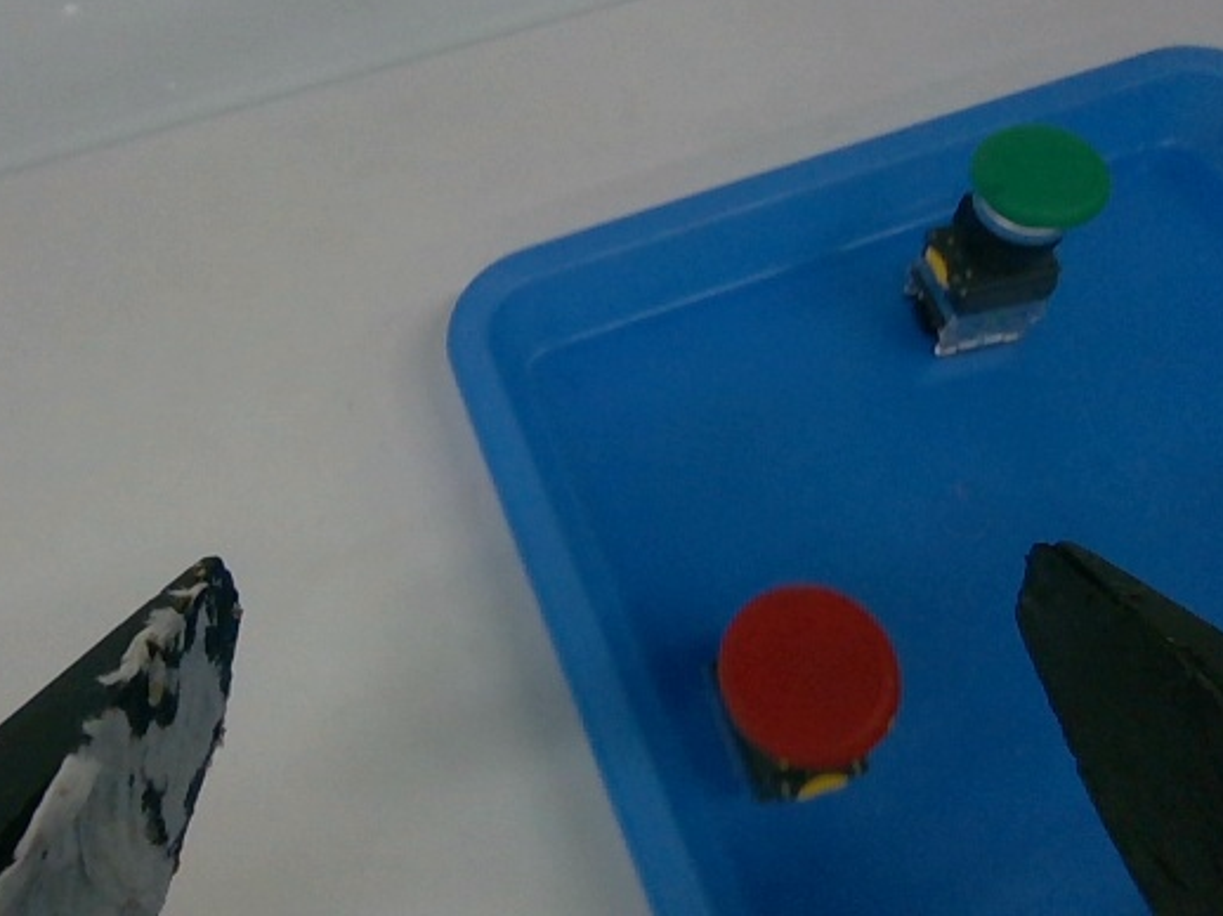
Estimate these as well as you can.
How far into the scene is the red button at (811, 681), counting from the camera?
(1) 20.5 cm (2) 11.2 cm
(1)
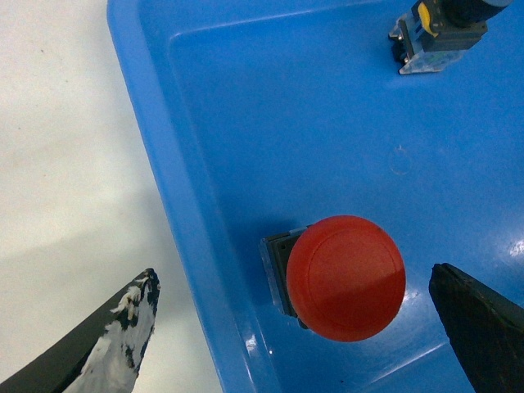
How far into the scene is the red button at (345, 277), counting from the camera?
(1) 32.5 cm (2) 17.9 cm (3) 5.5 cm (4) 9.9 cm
(4)
